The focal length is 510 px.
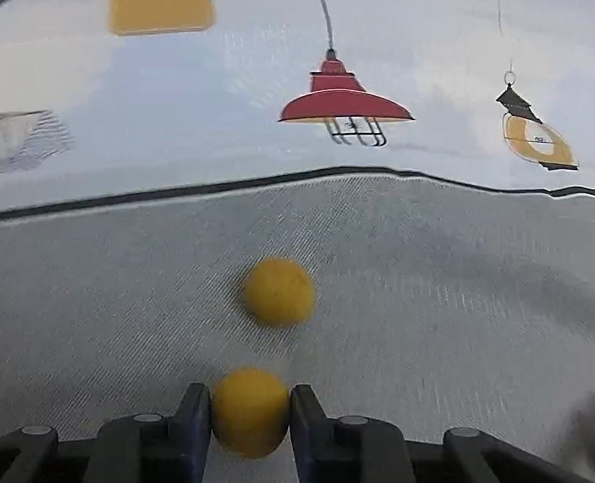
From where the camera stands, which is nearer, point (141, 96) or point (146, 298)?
point (146, 298)

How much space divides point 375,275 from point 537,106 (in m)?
0.21

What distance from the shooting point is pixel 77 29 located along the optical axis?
10.05 inches

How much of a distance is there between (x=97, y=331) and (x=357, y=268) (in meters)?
0.11

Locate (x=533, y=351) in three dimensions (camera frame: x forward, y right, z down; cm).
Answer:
(21.5, 11.0, 4.9)

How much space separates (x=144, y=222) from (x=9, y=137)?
9.0 cm

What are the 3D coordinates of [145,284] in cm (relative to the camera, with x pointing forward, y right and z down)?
(19.5, -6.0, 1.7)

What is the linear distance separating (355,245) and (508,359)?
8.6 centimetres

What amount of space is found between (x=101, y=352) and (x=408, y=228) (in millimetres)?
144

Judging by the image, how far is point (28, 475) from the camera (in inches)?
2.73

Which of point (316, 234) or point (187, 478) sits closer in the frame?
point (187, 478)

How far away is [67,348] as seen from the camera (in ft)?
0.57

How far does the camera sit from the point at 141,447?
9.4 centimetres

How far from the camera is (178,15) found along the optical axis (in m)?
0.27

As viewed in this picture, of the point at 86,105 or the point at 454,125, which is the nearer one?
the point at 86,105

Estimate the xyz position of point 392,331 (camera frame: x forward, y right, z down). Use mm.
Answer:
(205, 39, 37)

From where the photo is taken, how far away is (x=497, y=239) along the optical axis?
0.796 ft

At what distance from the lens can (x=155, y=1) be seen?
0.26 m

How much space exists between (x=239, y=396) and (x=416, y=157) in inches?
7.01

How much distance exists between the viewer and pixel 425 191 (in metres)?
0.25

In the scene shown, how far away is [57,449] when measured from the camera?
0.281 feet

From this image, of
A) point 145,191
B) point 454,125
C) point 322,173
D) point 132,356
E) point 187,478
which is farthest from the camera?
point 454,125

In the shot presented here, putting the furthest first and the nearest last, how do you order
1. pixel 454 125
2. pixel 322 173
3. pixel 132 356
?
pixel 454 125
pixel 322 173
pixel 132 356
